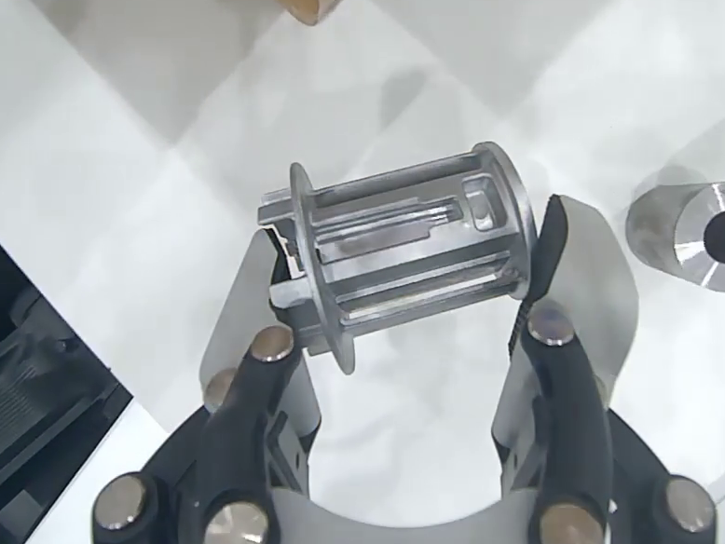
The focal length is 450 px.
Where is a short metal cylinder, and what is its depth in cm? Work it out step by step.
Position in the image: (714, 235)
Edges: (707, 183), (707, 288)
Apparent size = 288 - 183 = 105 px
Actual size ≈ 3.6 cm
Depth = focal length × actual size / apparent size = 450 × 3.6 / 105 = 15.4 cm
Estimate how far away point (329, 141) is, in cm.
22.1
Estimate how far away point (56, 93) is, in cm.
23.5
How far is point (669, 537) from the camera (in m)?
0.07
